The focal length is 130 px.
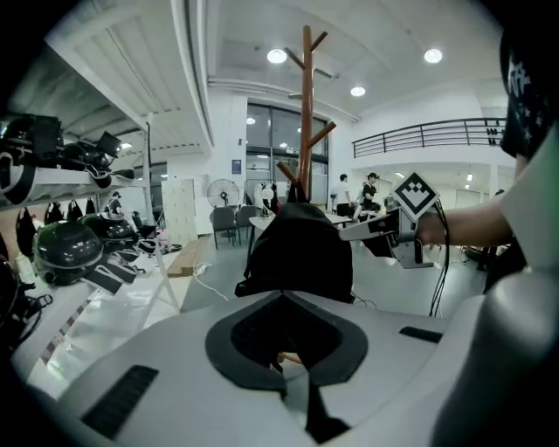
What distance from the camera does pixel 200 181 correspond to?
11.532 ft

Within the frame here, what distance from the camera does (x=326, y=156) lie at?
17.124ft

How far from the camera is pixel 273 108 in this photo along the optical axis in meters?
4.177

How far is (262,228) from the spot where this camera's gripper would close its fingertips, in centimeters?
106.6

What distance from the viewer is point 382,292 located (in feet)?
3.870

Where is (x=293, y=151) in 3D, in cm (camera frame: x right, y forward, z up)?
(52.2, 471.9, 285.5)

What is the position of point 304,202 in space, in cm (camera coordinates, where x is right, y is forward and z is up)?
(6.8, 35.6, 6.2)

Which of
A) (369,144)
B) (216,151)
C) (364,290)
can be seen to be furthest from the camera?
(369,144)

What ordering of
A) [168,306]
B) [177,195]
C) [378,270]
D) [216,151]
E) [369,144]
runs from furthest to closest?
[369,144]
[216,151]
[177,195]
[378,270]
[168,306]

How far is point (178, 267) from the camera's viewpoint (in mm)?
1992

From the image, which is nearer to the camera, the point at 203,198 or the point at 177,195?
the point at 177,195

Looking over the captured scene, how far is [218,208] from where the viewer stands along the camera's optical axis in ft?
7.326

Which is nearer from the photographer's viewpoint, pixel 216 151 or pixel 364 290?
pixel 364 290

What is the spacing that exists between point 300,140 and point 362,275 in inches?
74.03

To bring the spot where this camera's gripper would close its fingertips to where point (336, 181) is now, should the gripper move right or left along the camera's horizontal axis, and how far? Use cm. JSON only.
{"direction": "right", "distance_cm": 246.5}

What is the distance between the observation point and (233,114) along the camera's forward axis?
3487 millimetres

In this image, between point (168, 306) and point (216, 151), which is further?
point (216, 151)

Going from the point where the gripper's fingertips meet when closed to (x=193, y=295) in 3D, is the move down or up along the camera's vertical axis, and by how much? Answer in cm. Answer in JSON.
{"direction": "down", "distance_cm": 72.7}

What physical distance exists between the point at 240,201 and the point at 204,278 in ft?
10.035

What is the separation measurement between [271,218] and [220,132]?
392.9 centimetres

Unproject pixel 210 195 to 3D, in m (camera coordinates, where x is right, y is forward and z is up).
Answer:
(-1.761, 3.114, 0.737)

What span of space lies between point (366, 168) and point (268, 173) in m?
4.316

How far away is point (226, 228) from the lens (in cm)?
242.9

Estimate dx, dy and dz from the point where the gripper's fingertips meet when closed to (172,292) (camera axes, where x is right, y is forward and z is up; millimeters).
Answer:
(-1019, 848, -585)

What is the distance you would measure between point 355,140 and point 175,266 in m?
7.618

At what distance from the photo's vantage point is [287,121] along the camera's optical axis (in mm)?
4474

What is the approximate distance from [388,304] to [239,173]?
4589 millimetres
